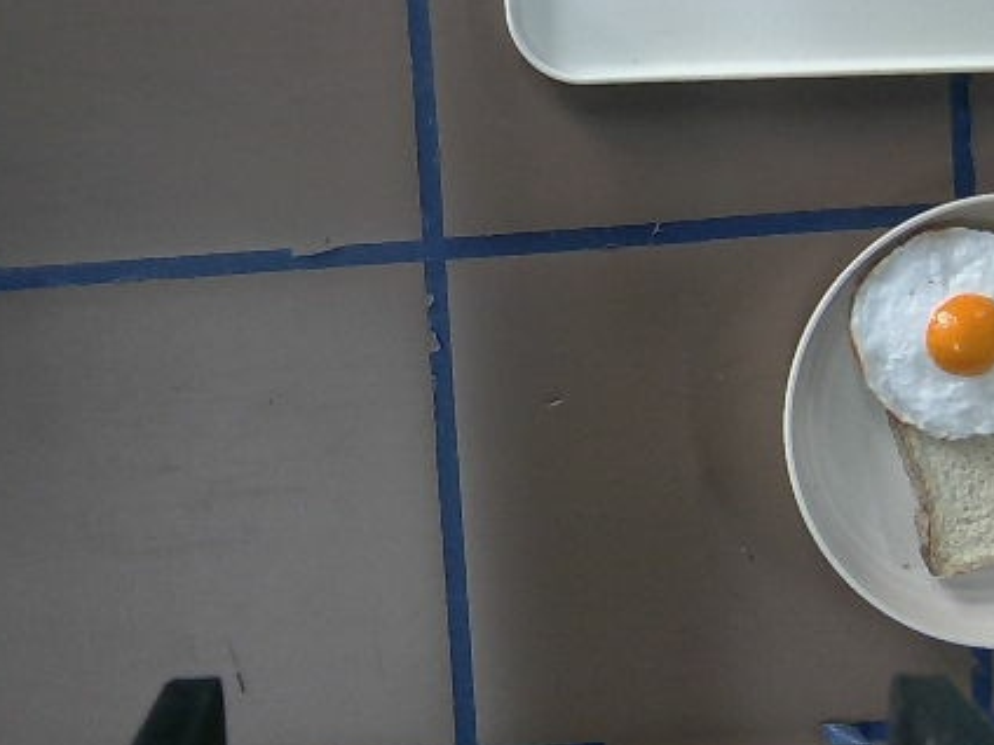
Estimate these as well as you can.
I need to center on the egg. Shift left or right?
Looks like right.
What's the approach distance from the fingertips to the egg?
The egg is 29.9 centimetres ahead.
